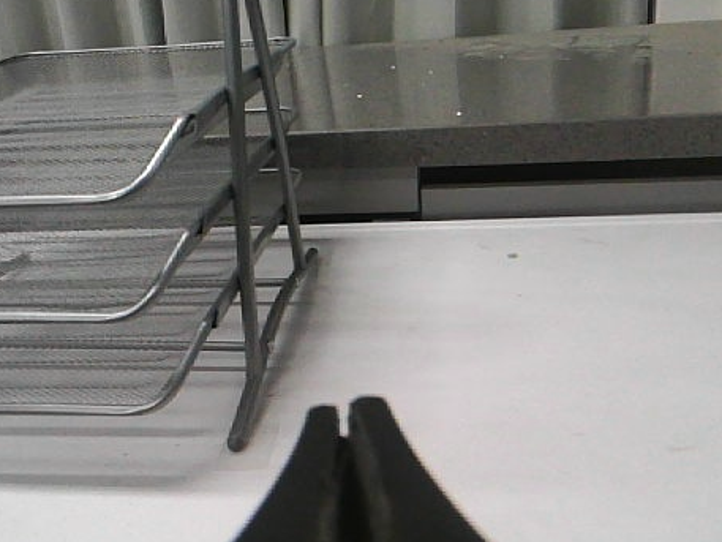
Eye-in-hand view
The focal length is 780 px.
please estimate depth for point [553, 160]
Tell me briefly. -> The distance between the lens and point [553, 160] is 71.8 cm.
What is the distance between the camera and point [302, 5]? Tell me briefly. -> The camera's distance to point [302, 5] comes out to 124.8 cm.
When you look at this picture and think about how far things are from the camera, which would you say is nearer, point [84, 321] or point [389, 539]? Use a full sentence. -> Looking at point [84, 321] and point [389, 539], the camera sits closer to point [389, 539].
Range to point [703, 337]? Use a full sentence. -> From the viewpoint of this photo, point [703, 337] is 53.3 cm away.
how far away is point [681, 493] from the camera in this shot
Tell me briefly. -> Looking through the camera, point [681, 493] is about 39.6 cm away.
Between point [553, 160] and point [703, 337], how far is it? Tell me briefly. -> distance from point [703, 337] to point [553, 160] is roughly 24.2 cm
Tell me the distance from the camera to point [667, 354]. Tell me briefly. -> The z-distance from the camera to point [667, 354] is 51.5 cm.
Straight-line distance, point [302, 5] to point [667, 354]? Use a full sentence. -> Taking depth into account, point [302, 5] and point [667, 354] are 92.6 cm apart.
